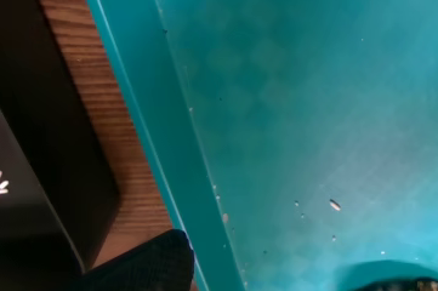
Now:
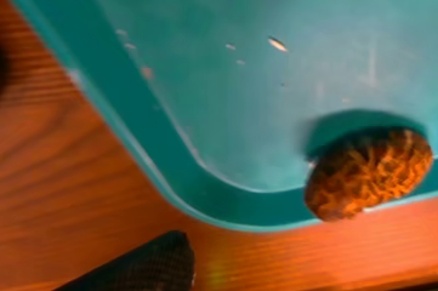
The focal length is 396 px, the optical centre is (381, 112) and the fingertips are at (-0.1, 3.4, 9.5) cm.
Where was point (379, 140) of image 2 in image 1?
[408, 290]
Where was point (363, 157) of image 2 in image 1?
out of view
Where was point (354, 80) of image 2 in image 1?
[393, 237]
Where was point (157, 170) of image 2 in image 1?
out of view
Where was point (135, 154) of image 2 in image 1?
[200, 286]
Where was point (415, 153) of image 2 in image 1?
out of view
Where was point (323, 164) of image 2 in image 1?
out of view
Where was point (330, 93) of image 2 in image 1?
[371, 246]
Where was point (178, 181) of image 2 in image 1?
out of view
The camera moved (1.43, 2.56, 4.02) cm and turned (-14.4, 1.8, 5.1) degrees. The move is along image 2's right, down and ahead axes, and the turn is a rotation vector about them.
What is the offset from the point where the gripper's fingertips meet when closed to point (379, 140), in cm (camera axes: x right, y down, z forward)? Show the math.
Match in image 1: (408, 290)
Lens distortion: small
Without the rotation = (408, 290) rotated by (14.4, -1.8, -5.1) degrees = (404, 178)
Disparity in y = 178 - 140 = 38 px
Pixels from centre = 178 - 112 = 66 px
Depth = (focal length * move down - pixels from centre * move ahead) / disparity = (396 * 2.56 - 66 * 4.02) / 38 = (1013.76 - 265.32) / 38 = 748.44 / 38 = 19.7 cm
Right of the camera = (x - centre x) * depth / focal length = (379 - 381) * 19.7 / 396 = -0.1 cm
Down from the camera = (y - centre y) * depth / focal length = (140 - 112) * 19.7 / 396 = 1.4 cm
From the fingertips = (right, down, depth) - fingertips = (-0.1, 1.4, 19.7) - (-0.1, 3.4, 9.5) = (0.0, -2.0, 10.2) cm
Would closing now pinch that exact spot? no
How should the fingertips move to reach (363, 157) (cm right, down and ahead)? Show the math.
Match in image 1: out of view, so can't triangulate
Depth by eye ≈ 17.9 cm
Right of the camera = (x - centre x) * depth / focal length = (363 - 381) * 17.9 / 396 = -0.8 cm
Down from the camera = (y - centre y) * depth / focal length = (157 - 112) * 17.9 / 396 = 2.0 cm
From the fingertips = (right, down, depth) - fingertips = (-0.8, 2.0, 17.9) - (-0.1, 3.4, 9.5) = (-0.7, -1.4, 8.4) cm
Would closing now pinch that exact spot? no
